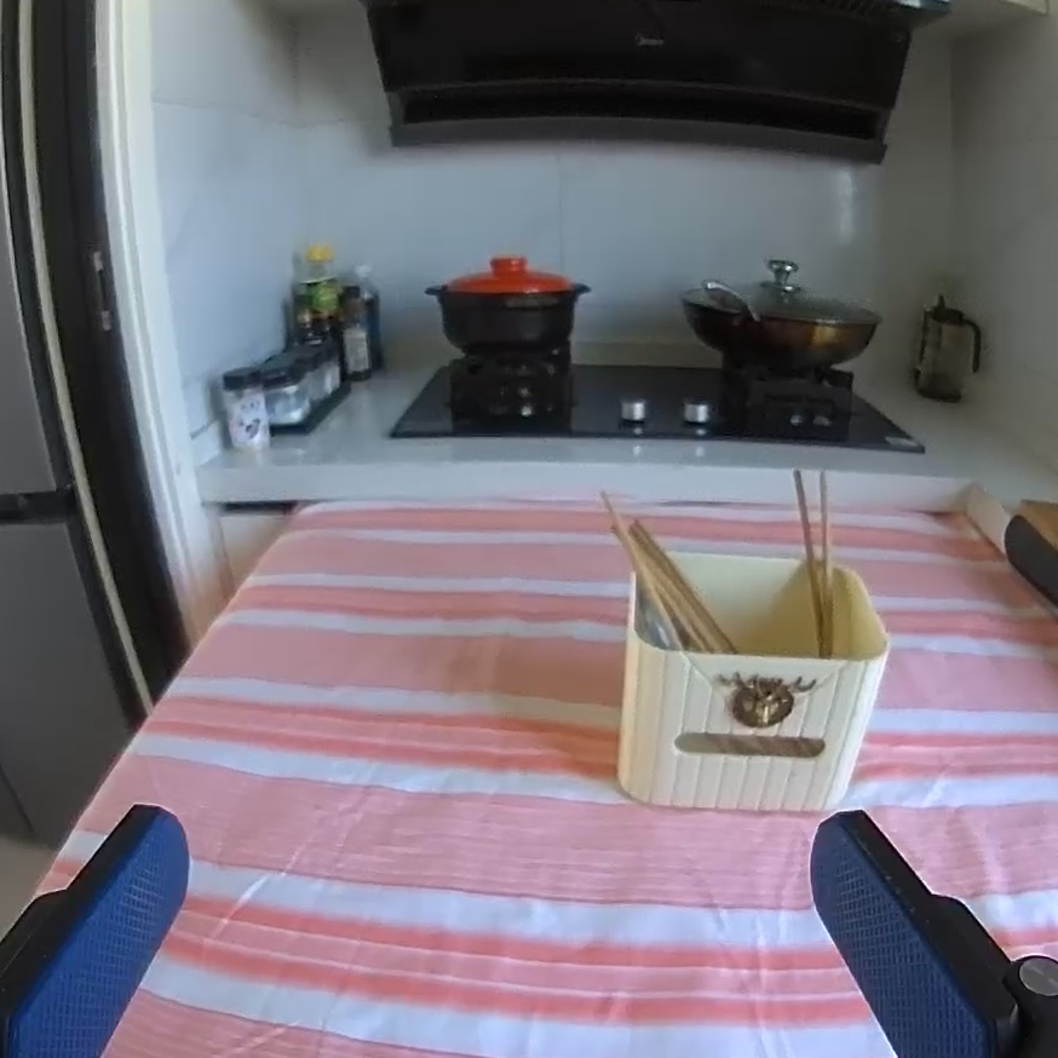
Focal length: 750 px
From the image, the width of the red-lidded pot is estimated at 199mm.
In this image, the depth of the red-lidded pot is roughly 1011mm.
